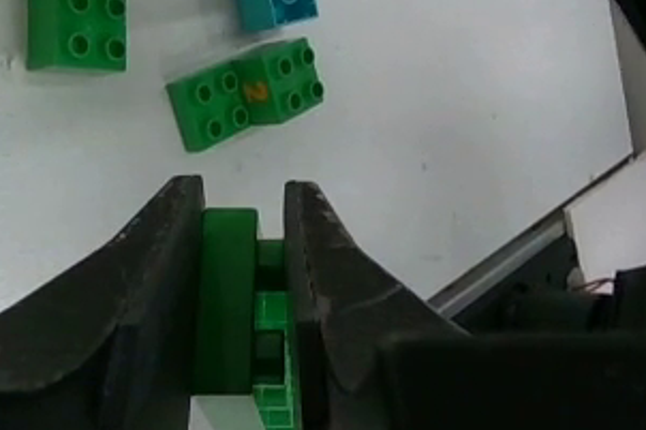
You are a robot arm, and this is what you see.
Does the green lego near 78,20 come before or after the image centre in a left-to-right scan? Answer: Before
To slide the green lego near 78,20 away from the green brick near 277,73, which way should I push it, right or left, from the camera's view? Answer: Left
